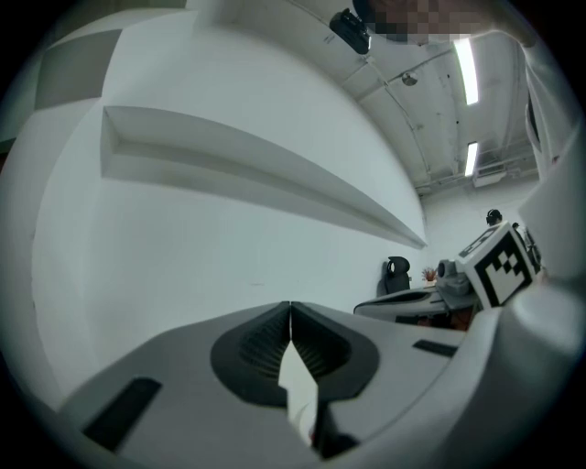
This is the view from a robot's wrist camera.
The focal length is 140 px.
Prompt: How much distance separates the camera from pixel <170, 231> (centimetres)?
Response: Approximately 32.6 cm.

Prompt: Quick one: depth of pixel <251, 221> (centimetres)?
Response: Approximately 47.9 cm.

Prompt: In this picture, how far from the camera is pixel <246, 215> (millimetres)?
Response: Approximately 472 mm.

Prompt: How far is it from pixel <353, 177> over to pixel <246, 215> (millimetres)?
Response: Approximately 551 mm.

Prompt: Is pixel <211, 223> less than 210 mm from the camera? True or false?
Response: False.

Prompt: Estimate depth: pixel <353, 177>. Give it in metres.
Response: Approximately 0.642 m.

